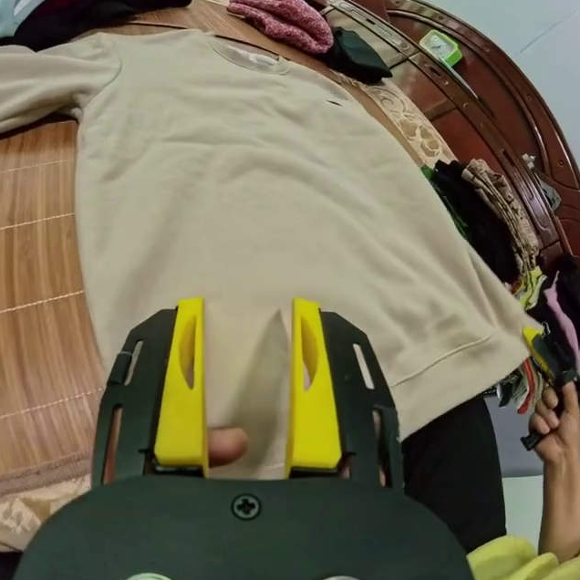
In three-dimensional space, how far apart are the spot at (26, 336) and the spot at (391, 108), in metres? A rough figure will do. Approx. 1.45 metres
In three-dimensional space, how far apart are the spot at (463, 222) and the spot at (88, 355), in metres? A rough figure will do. Approx. 0.96 metres
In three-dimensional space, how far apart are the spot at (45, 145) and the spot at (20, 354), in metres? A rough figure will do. Approx. 0.24 metres
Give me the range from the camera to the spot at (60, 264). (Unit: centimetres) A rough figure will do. Approx. 16 centimetres
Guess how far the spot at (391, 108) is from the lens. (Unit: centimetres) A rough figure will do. Approx. 102 centimetres
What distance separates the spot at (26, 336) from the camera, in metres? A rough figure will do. Approx. 0.12 metres
